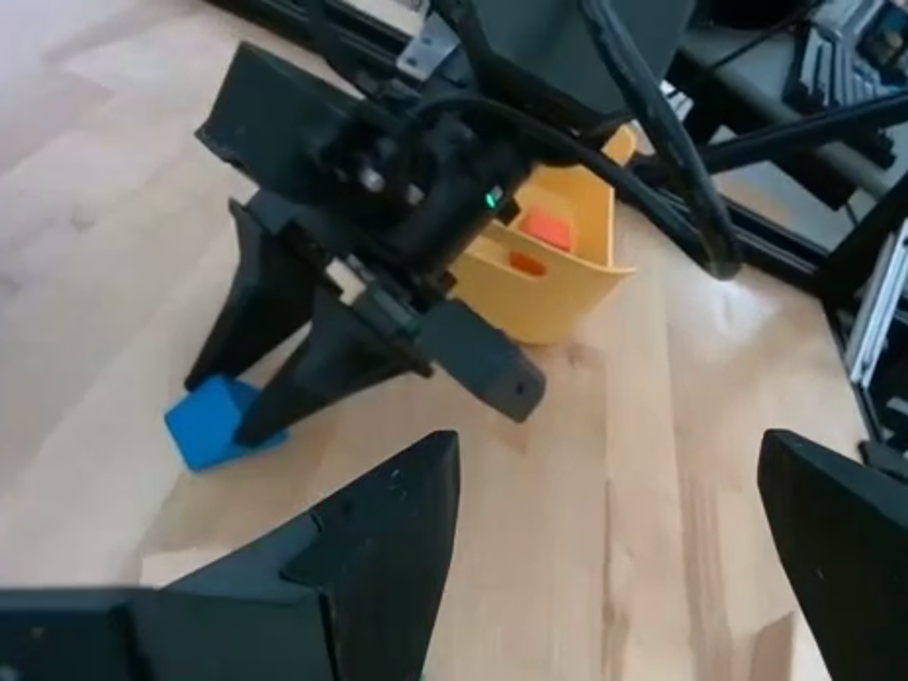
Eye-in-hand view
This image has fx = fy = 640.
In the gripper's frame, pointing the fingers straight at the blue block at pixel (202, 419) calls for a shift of 14.6 cm to the left and 5.2 cm down.
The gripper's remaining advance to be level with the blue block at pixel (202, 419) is 12.7 cm.
